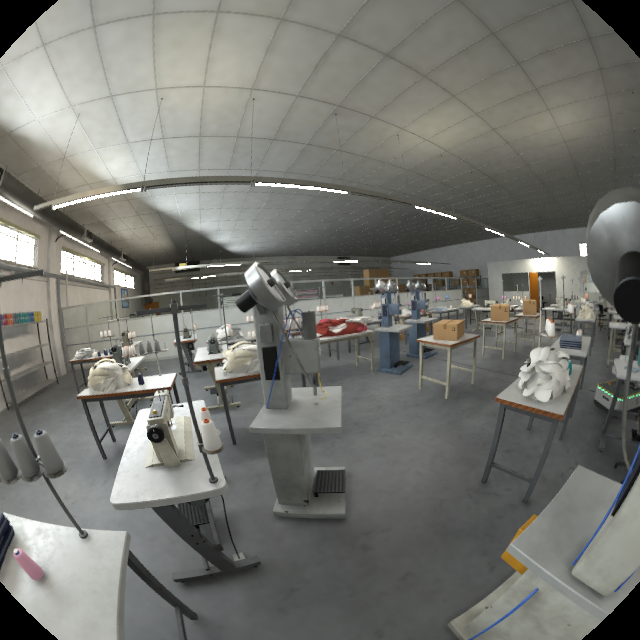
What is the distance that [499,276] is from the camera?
10.762 m

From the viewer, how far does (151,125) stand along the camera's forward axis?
2691 millimetres

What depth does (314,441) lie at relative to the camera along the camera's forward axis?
2.347 meters

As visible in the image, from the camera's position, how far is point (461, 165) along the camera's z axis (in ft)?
16.595

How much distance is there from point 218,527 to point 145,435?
0.810 m

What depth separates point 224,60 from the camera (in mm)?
1824

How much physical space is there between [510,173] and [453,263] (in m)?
13.601

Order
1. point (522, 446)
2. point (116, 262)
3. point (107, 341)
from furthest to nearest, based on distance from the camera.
point (116, 262)
point (107, 341)
point (522, 446)

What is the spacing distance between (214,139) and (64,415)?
573.7 cm

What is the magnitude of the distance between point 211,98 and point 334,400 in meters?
4.507

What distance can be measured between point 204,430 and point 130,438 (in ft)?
2.749

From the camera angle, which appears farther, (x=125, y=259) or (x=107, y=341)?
(x=125, y=259)

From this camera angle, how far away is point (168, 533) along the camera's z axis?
102.2 cm

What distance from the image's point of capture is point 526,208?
288.48 inches

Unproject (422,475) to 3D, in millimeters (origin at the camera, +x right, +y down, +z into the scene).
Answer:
(826, 1253, 1619)

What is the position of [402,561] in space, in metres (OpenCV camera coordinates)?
(0.464, 1.358, 0.872)

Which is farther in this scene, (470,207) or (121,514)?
(470,207)

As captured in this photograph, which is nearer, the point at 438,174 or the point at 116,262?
the point at 438,174

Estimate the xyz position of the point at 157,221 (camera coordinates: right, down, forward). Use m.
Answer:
(-6.036, -3.658, 7.382)

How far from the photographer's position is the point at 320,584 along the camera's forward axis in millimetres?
782

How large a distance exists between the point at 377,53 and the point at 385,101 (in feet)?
3.819

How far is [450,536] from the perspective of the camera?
0.960 m

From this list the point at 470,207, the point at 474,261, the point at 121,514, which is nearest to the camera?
the point at 121,514
